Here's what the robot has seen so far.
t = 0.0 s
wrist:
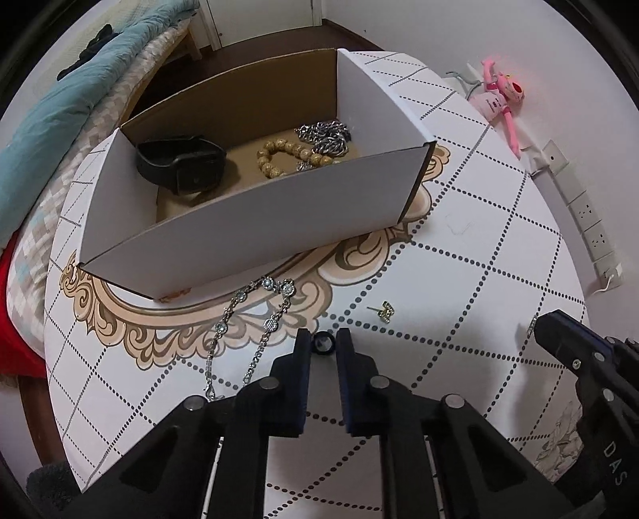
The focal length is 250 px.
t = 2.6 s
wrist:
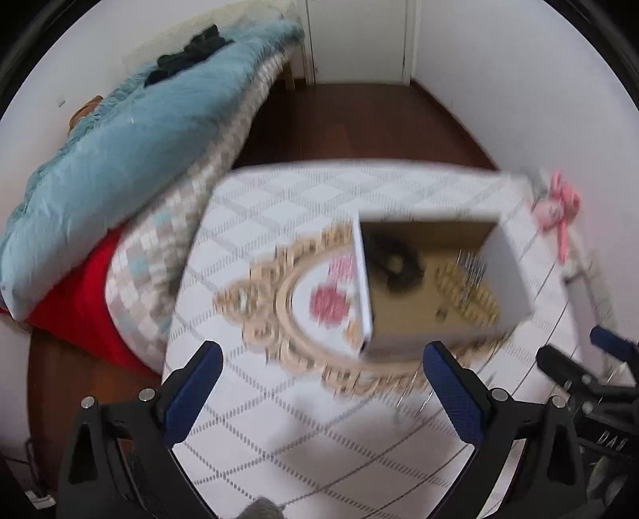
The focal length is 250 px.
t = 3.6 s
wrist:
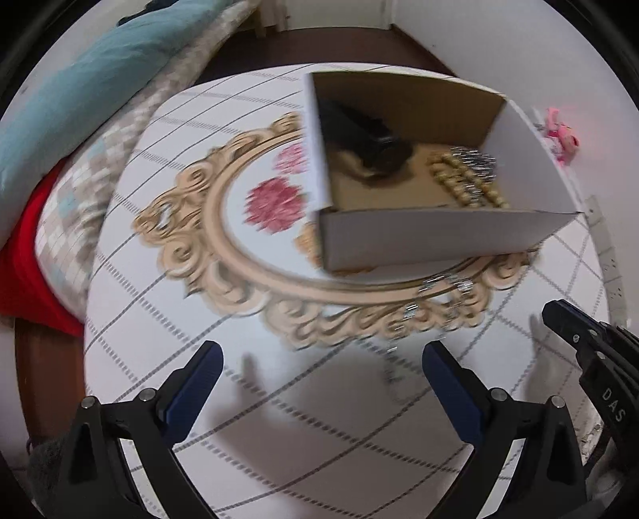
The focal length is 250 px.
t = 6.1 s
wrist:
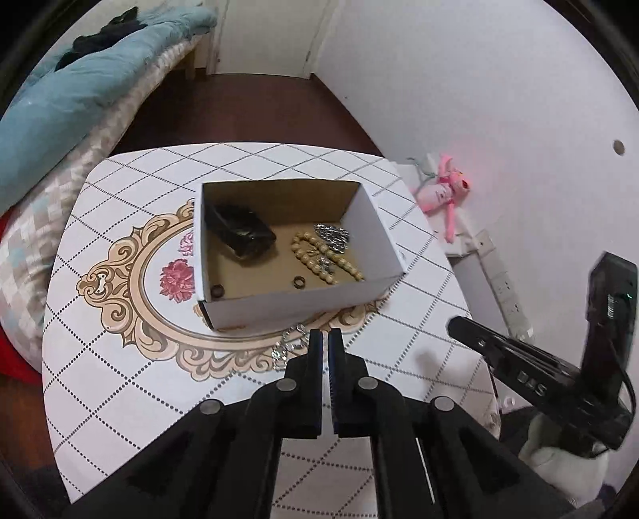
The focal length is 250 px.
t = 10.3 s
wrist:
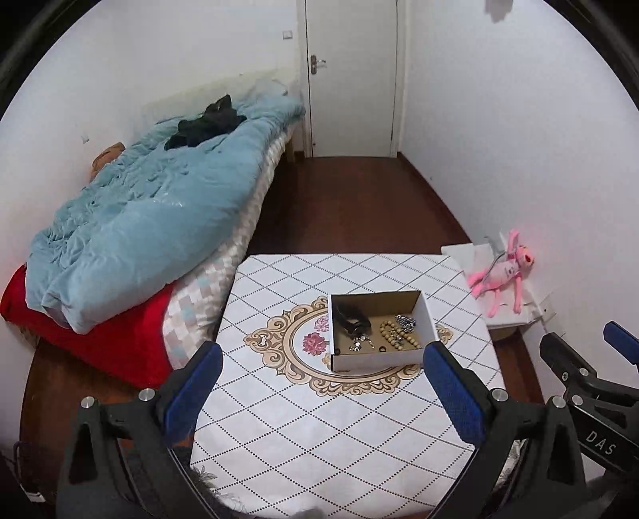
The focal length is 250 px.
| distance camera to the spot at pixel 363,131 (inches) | 80.7 |
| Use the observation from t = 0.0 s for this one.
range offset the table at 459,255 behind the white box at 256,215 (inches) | 1.7 |
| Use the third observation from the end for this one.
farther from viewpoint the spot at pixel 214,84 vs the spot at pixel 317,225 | spot at pixel 214,84 |
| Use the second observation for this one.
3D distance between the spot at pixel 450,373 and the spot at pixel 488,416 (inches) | 1.1 |
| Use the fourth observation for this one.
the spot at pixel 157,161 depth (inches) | 11.1 |
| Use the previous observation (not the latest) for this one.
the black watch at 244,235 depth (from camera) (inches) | 8.6 |
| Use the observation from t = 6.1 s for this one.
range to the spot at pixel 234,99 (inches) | 49.0 |
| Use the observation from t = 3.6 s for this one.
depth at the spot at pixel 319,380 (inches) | 5.3 |
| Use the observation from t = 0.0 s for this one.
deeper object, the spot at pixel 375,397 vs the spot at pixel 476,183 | spot at pixel 476,183 |
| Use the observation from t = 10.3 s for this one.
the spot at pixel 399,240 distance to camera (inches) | 52.9 |
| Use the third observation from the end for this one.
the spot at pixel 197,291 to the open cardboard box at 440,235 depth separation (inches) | 1.5 |
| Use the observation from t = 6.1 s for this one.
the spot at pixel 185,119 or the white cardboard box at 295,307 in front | white cardboard box at 295,307 |
